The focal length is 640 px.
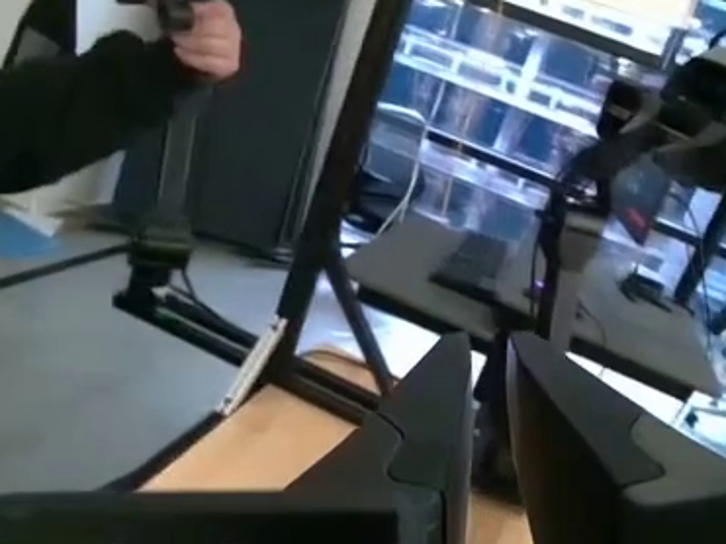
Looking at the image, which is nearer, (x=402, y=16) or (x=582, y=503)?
(x=582, y=503)

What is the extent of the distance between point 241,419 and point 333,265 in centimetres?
24.2

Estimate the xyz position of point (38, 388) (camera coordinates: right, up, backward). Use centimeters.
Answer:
(-105.0, -37.8, -221.0)

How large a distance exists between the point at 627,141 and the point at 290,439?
0.570 metres

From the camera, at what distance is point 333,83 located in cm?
363.3

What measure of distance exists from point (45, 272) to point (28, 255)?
0.180m

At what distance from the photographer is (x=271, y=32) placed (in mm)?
3504

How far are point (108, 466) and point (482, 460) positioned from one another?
1.442 m

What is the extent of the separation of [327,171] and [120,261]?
2.612 m

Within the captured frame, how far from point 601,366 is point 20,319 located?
220.3cm

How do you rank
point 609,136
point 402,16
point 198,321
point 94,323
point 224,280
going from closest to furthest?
point 609,136 → point 402,16 → point 198,321 → point 94,323 → point 224,280

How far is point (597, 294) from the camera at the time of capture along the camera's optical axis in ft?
4.756

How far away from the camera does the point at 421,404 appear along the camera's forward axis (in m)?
0.077

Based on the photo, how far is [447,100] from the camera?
3.977 meters

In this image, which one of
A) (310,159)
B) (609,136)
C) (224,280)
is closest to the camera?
(609,136)

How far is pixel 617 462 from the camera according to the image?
0.062 m

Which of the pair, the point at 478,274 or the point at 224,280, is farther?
the point at 224,280

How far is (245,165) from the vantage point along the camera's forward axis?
3.625 metres

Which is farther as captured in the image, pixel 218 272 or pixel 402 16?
pixel 218 272

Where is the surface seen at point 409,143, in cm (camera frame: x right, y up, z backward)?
(31.4, 83.5, -411.4)

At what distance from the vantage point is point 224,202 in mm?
3675

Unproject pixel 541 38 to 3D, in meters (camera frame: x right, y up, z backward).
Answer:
(1.079, 1.417, -3.709)

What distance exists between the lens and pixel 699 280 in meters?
1.558
